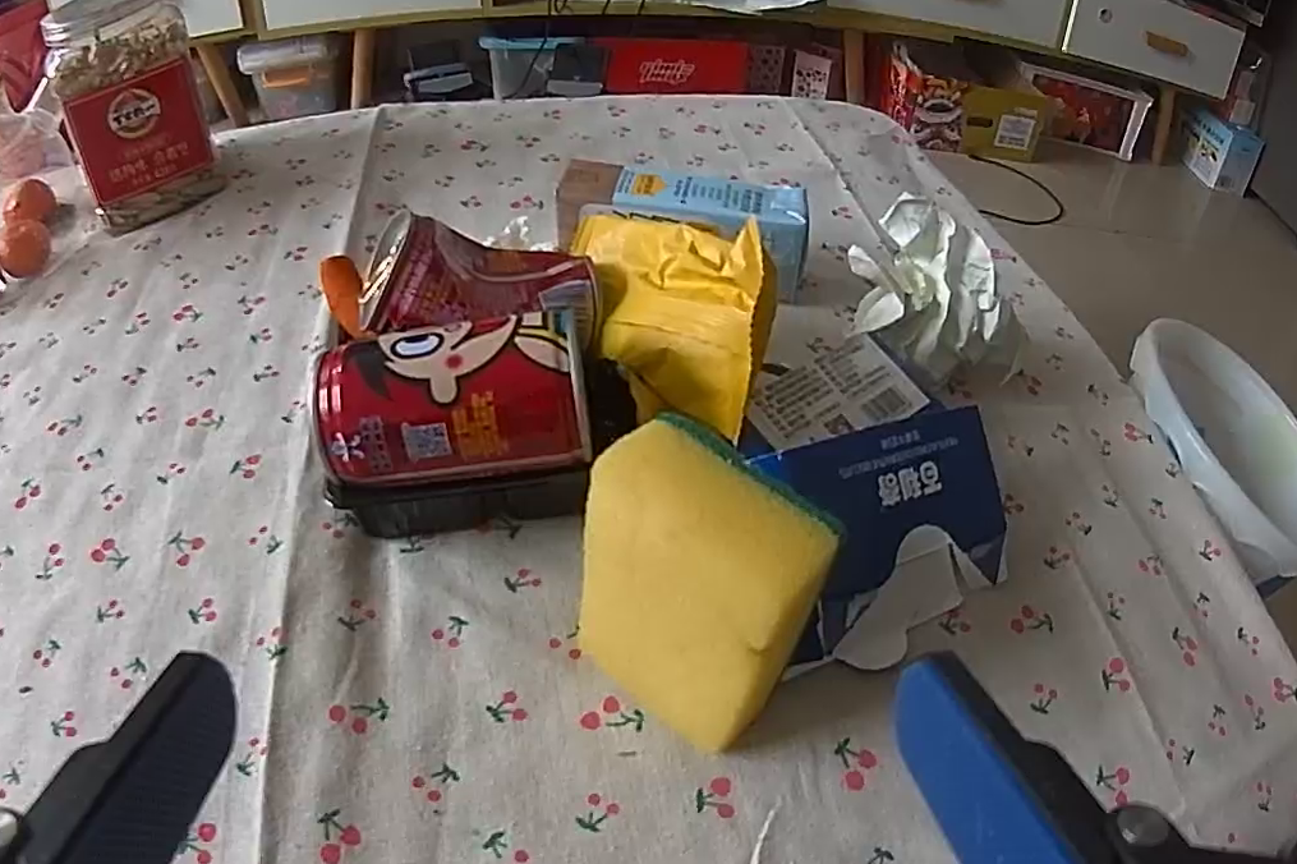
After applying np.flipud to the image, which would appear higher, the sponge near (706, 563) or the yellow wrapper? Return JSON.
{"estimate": "the sponge"}
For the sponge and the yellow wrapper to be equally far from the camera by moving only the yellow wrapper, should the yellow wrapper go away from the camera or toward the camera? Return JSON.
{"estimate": "toward the camera"}
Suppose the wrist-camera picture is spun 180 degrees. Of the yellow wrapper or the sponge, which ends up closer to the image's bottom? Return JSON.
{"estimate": "the yellow wrapper"}
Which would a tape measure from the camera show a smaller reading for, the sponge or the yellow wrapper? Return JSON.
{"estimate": "the sponge"}
